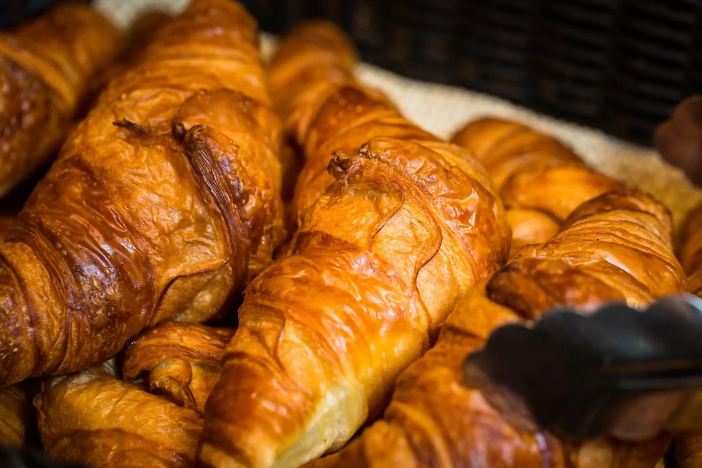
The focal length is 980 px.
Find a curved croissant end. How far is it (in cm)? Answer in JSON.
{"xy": [533, 177], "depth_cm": 40.4}
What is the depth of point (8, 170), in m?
0.386
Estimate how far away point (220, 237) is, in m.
0.352
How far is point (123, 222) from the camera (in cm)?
33.9
